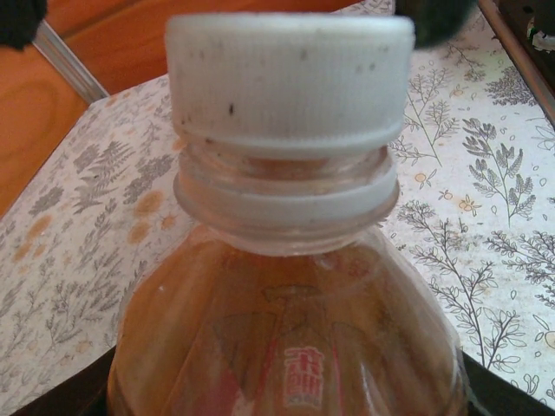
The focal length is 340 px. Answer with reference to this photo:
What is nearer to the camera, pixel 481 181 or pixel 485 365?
pixel 485 365

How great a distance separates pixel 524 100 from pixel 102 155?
1.767 ft

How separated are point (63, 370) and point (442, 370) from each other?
12.78 inches

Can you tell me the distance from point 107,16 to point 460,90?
2.086 feet

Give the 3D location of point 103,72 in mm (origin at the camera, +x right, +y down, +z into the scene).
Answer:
(-377, -292, 725)

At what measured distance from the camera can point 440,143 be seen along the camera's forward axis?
0.909 ft

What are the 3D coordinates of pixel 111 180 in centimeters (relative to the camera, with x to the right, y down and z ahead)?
(-22.9, -3.6, 46.3)

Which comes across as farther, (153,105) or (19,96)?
(19,96)

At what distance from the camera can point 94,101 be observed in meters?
0.758

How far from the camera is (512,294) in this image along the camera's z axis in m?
0.188

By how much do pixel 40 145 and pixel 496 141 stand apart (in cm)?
75.1

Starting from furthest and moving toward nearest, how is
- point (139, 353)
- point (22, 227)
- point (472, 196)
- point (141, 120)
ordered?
point (141, 120)
point (22, 227)
point (472, 196)
point (139, 353)

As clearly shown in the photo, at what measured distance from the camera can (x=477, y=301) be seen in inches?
7.60

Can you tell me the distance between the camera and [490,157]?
250 millimetres

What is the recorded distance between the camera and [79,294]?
1.106ft

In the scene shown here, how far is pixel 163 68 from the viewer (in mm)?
692

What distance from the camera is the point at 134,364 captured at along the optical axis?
0.065m
